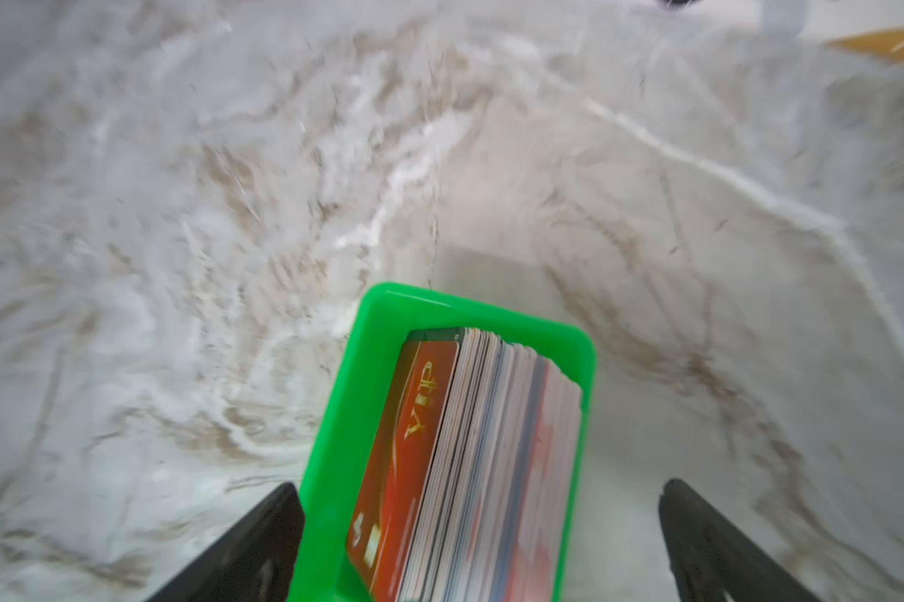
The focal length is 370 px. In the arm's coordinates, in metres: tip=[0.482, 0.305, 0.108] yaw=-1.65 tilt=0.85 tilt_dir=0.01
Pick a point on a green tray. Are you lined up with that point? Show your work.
Green tray: pixel (329, 596)
Spot straight below the gripper: (494, 490)
Gap right in the image ≈ -0.070 m
Gap up in the image ≈ -0.041 m
Image right, in the arm's axes = (cos(yaw), sin(yaw)) = (cos(-1.65), sin(-1.65)) = (-0.079, -0.997)
Image up, in the arm's axes = (-sin(yaw), cos(yaw)) = (0.997, -0.079)
Move = gap right * image right + gap up * image up = -0.070 * (-0.079, -0.997) + (-0.041) * (0.997, -0.079) = (-0.035, 0.073) m
Goal = tip + move = (0.482, 0.305) + (-0.035, 0.073) = (0.447, 0.378) m
Length of the move = sqrt((-0.035)^2 + 0.073^2) = 0.081 m
Lined up (within 0.02 m)? 0.081 >= 0.02, so no
